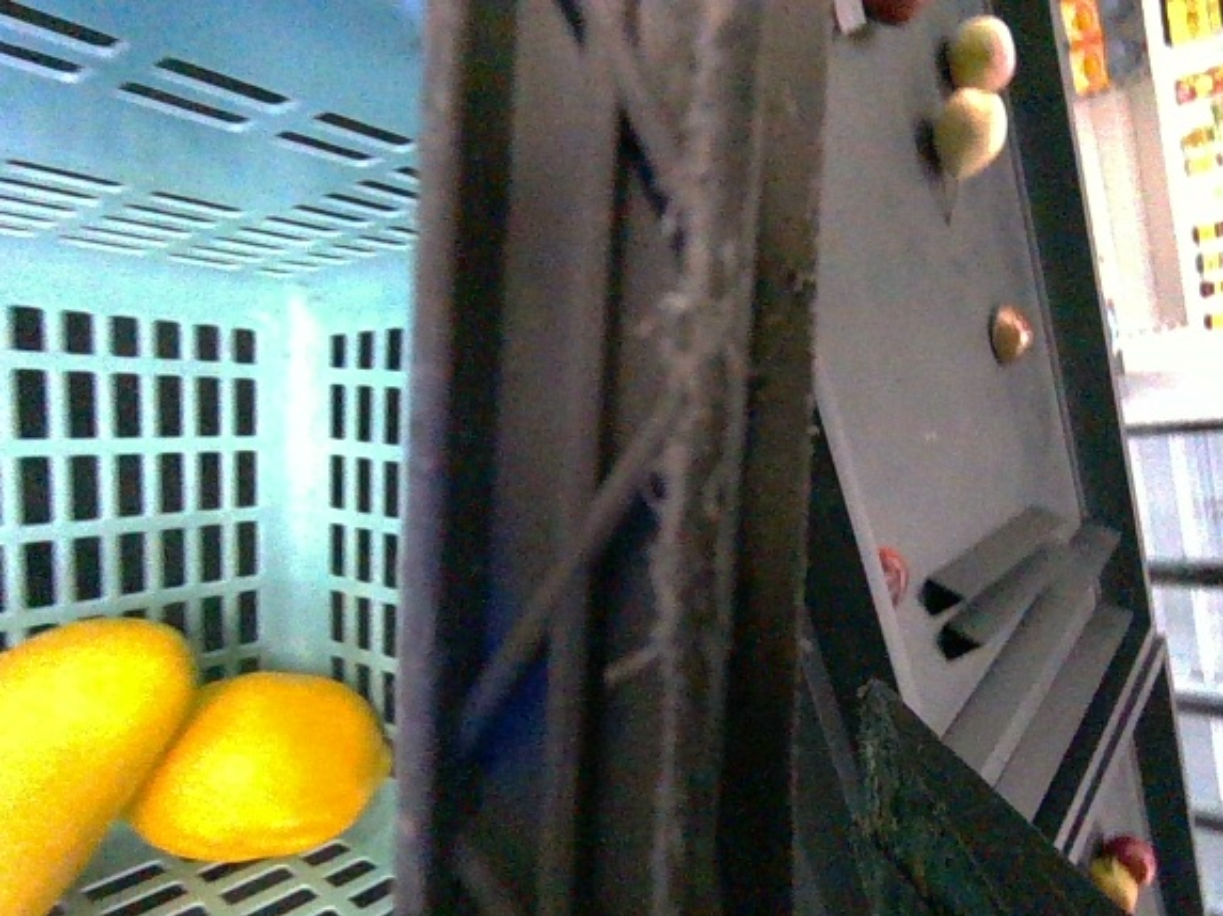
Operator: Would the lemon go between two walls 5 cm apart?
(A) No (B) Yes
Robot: (A) No
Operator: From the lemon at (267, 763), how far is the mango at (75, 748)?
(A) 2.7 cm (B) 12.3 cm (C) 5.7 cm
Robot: (C) 5.7 cm
